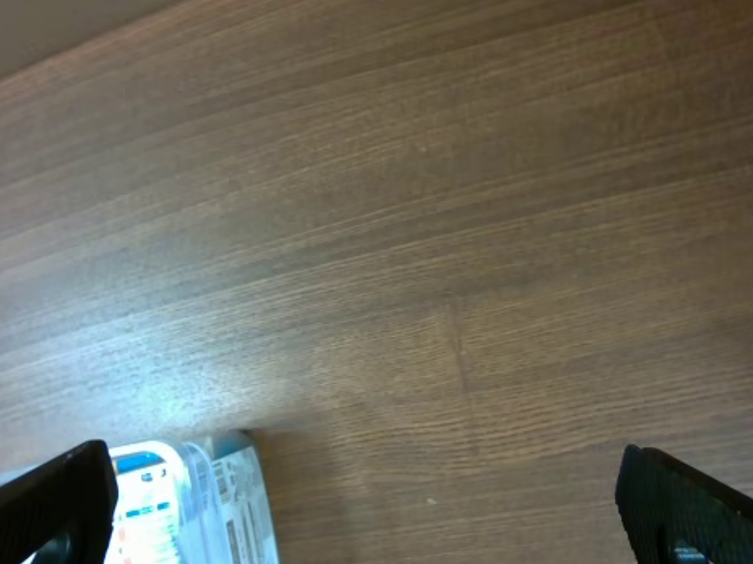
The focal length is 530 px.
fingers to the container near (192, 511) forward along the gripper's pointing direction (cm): 12.3
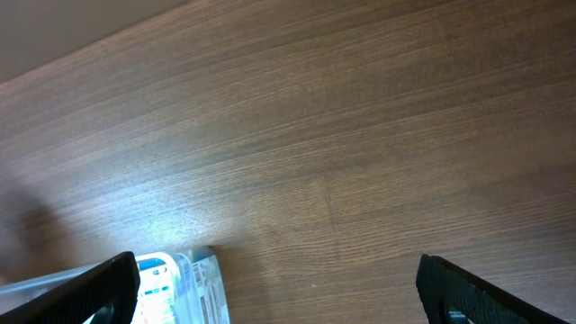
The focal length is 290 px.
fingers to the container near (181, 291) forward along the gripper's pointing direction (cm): 12.4
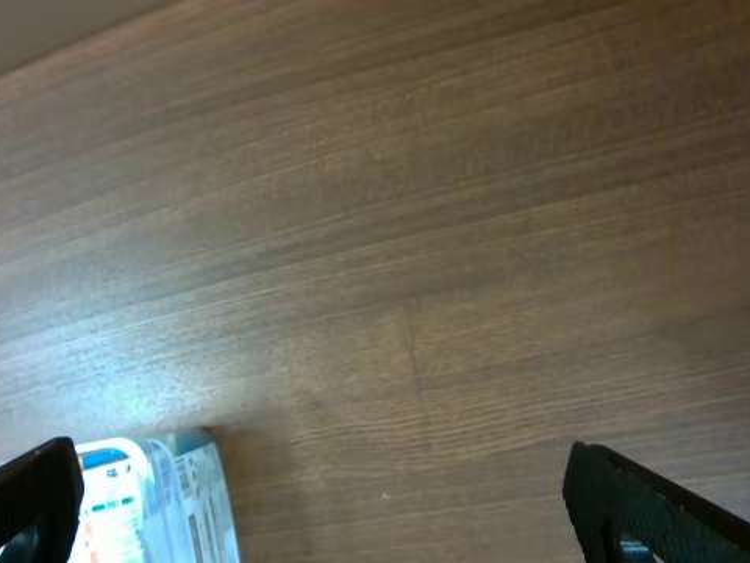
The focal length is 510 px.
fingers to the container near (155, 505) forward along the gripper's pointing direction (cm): 12.3
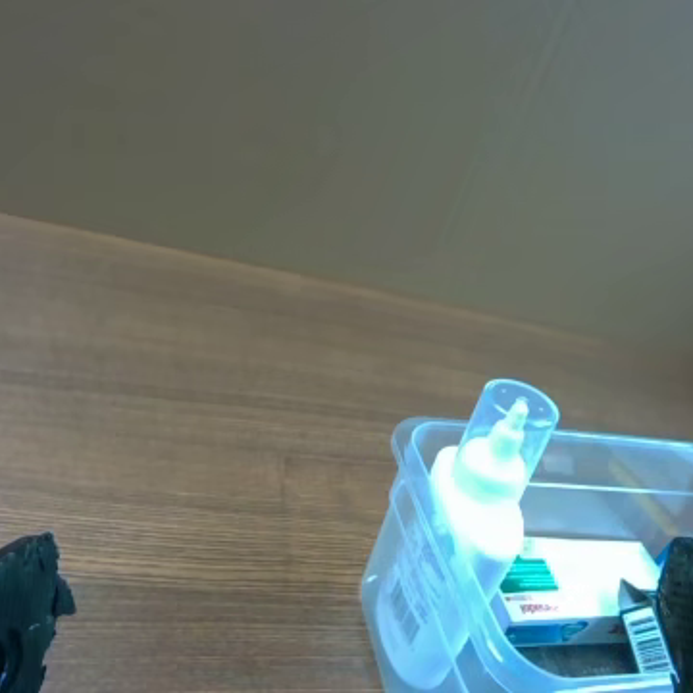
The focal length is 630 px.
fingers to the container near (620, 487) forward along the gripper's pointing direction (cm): 20.2
